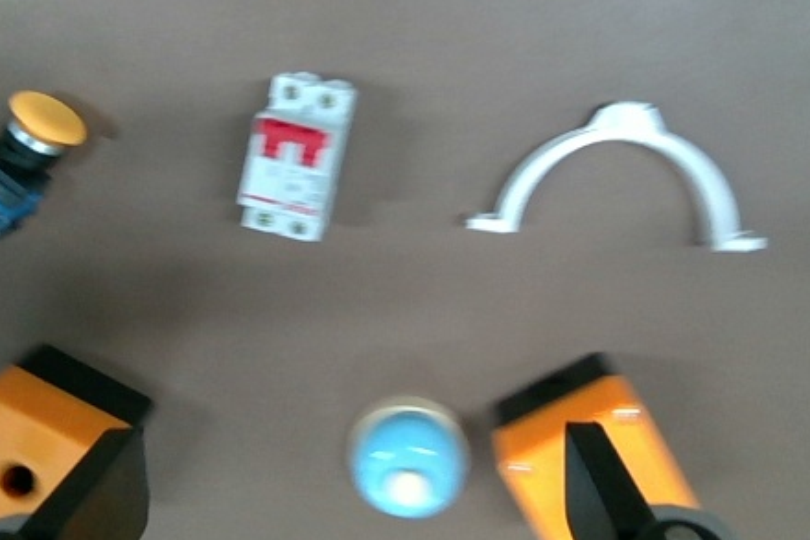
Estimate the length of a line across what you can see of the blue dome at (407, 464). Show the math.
Real span ≈ 6.1 cm
Opposite edges: (402, 516), (414, 399)
Apparent span = √((414 − 402)² + (516 − 399)²) = 118 px
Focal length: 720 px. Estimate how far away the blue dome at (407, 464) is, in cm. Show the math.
Distance from the camera = focal length × real span / apparent span = 720 × 6.1 / 118 = 37.2 cm
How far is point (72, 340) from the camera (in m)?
0.411
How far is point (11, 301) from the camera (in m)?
0.408
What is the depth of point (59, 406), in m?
0.372
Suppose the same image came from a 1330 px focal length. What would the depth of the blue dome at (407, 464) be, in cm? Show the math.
Distance from the camera = focal length × real span / apparent span = 1330 × 6.1 / 118 = 68.8 cm
